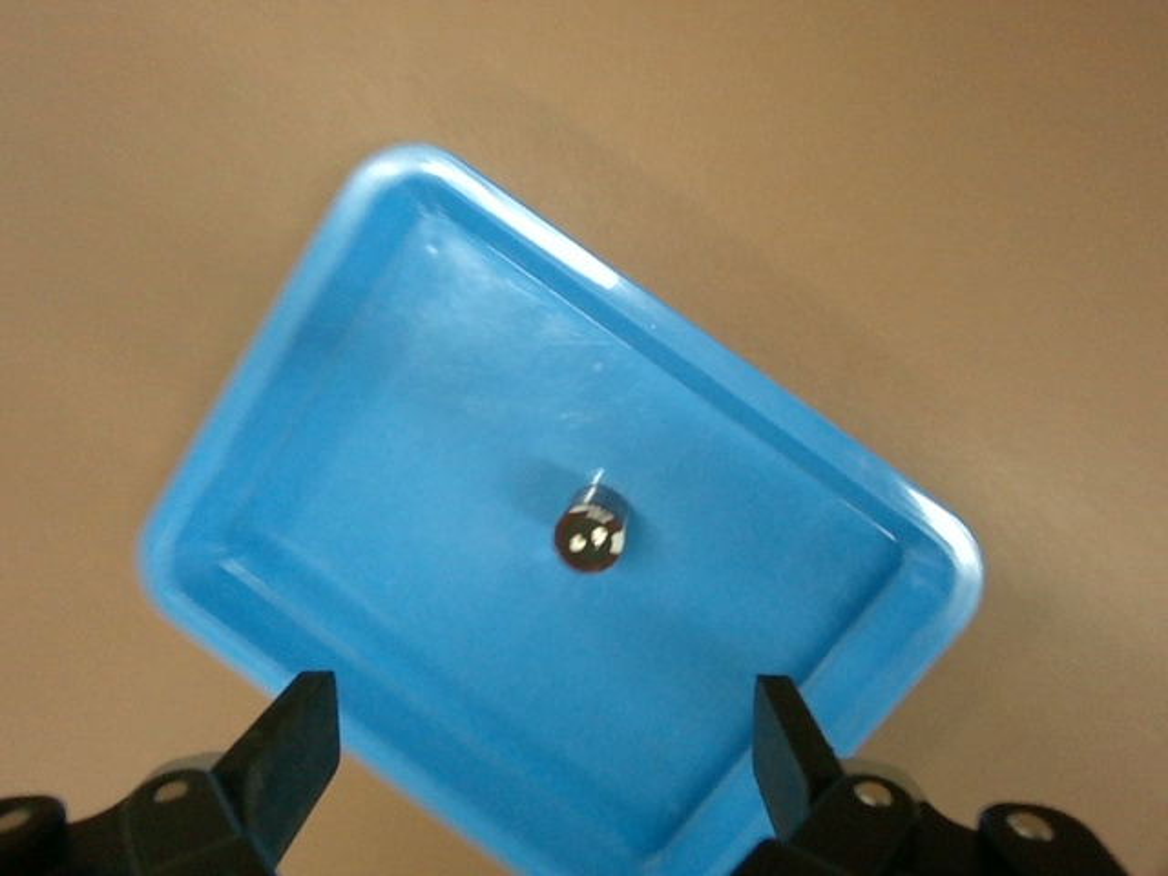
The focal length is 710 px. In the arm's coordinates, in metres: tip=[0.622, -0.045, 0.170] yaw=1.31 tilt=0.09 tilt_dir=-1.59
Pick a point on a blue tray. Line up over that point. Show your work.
Blue tray: pixel (451, 369)
Spot straight below the gripper: (593, 559)
Error right in the image: about -0.071 m
Error up in the image: about 0.080 m
Image right, in the arm's axes = (cos(yaw), sin(yaw)) = (cos(1.31), sin(1.31)) = (0.258, 0.966)
Image up, in the arm's axes = (-sin(yaw), cos(yaw)) = (-0.966, 0.258)
Move = error right * image right + error up * image up = -0.071 * (0.258, 0.966) + 0.080 * (-0.966, 0.258) = (-0.096, -0.048) m
Goal = tip + move = (0.622, -0.045) + (-0.096, -0.048) = (0.526, -0.093) m
Distance to move = sqrt((-0.096)^2 + (-0.048)^2) = 0.107 m
Lined up to begin with (within 0.02 m)? 0.107 >= 0.02, so no
